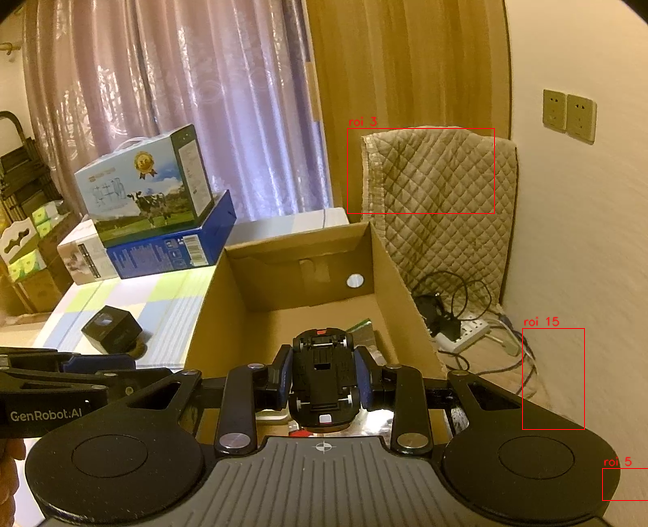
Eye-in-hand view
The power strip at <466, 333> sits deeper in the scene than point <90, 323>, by 0.295 m.
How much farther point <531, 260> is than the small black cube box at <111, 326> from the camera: 0.245 m.
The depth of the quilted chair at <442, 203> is 0.672 m.
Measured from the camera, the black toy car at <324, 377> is 0.121 m away.
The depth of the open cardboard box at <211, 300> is 0.327 m.
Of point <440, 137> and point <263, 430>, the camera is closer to point <263, 430>.
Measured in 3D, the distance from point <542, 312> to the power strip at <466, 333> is 0.213 m.
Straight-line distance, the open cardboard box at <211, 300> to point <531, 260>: 0.733 m.
